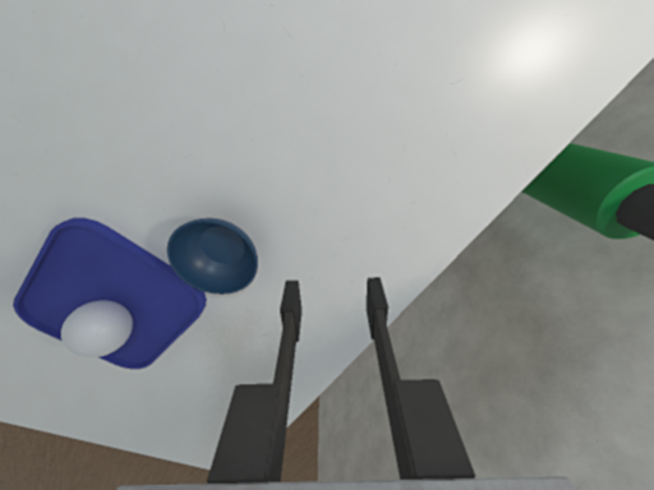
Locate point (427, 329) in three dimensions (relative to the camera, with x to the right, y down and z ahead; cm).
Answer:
(25.0, 21.2, 68.0)

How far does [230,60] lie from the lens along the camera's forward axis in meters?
0.253

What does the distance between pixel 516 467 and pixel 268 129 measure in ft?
1.876

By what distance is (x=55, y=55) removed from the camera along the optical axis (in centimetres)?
25.0

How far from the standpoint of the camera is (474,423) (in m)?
0.479

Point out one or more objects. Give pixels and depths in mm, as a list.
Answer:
- ball [96,328]: 340 mm
- bowl [212,255]: 355 mm
- tray [114,276]: 371 mm

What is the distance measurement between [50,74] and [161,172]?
12.0 cm

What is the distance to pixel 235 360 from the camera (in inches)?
18.33

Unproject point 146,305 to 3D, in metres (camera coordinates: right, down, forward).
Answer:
(-0.264, 0.089, 0.398)

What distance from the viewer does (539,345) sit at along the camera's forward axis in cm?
44.5

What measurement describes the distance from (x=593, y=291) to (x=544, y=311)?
73 mm

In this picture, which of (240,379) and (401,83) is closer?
(401,83)

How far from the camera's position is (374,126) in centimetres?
28.2

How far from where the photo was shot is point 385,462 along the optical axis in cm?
60.9

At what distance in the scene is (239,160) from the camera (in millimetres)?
298

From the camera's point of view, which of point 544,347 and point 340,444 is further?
point 340,444

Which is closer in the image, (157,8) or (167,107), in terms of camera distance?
(157,8)

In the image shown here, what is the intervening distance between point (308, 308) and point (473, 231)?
0.814 ft
